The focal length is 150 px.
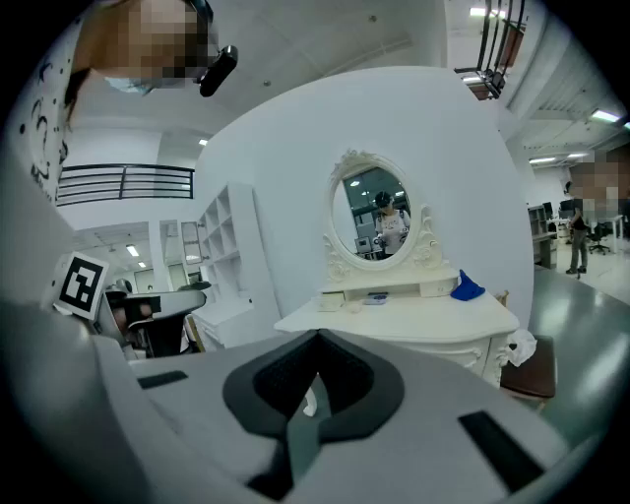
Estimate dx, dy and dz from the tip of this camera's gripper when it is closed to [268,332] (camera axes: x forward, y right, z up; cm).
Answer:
(113.0, -43.8, -66.7)

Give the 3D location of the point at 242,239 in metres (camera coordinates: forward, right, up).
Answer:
(1.207, -0.642, 0.120)

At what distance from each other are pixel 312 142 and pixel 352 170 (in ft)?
1.343

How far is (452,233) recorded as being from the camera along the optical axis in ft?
1.883

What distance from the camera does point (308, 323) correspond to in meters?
0.673

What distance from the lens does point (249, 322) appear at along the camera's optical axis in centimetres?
111.2

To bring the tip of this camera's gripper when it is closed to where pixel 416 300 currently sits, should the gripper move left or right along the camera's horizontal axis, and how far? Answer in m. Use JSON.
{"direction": "right", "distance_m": 0.462}

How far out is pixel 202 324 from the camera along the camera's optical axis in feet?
3.739

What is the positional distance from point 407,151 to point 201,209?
316.3 centimetres

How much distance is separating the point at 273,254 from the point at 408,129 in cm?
134.3

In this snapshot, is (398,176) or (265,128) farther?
(265,128)

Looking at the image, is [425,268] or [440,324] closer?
[440,324]

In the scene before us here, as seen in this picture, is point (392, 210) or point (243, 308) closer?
point (392, 210)

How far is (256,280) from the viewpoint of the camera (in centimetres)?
124.8

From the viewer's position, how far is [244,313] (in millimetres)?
1095

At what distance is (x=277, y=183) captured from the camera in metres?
1.176

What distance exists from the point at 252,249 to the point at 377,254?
1.027 metres

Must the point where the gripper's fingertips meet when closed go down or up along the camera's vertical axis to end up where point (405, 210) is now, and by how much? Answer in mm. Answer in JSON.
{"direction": "up", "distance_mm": 285}

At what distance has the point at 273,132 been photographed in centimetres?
113.2

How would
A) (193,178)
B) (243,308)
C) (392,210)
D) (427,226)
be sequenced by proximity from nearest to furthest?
1. (427,226)
2. (392,210)
3. (243,308)
4. (193,178)

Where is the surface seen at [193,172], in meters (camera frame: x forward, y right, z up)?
(2.723, -2.979, 1.952)

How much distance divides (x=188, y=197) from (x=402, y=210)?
399.9 centimetres

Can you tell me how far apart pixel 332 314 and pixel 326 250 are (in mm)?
442

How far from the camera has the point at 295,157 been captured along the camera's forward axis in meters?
1.032

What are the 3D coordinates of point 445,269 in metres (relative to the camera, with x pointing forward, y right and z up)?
(0.599, 0.632, -0.077)

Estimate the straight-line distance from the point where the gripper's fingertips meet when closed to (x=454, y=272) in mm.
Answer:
765

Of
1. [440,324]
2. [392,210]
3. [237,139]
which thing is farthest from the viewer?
[237,139]
